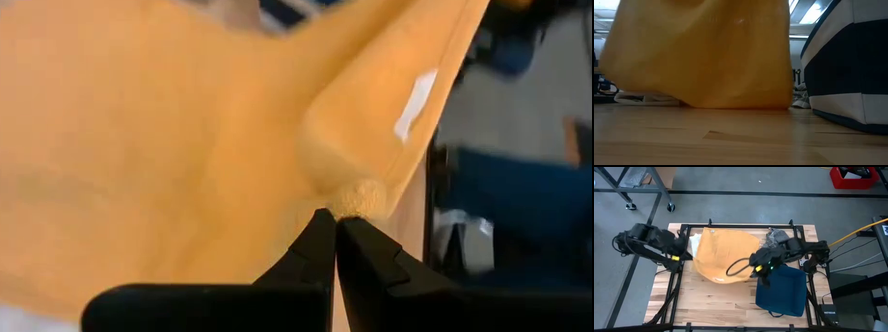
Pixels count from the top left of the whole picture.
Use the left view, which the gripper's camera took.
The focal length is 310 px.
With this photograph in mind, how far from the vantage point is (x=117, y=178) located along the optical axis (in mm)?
377

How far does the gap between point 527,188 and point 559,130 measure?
1.542 m

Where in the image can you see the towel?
[357, 197]

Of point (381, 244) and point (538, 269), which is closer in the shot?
point (381, 244)

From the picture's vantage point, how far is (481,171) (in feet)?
2.371

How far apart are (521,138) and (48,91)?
6.599ft

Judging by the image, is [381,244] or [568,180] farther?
[568,180]

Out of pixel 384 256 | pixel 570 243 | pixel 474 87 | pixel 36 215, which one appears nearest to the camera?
pixel 384 256

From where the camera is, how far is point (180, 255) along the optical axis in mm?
366

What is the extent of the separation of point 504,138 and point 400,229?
1494 mm

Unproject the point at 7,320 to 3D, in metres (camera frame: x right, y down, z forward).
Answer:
(-0.285, 0.153, 0.305)

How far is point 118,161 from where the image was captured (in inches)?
15.07

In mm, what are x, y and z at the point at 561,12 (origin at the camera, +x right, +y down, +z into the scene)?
(763, -440, 892)

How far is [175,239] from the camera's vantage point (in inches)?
14.67

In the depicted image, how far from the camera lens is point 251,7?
0.540 metres

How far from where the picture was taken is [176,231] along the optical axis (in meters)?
0.377

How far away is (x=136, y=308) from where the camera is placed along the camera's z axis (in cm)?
3.5

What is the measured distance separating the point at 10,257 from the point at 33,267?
2.4 centimetres
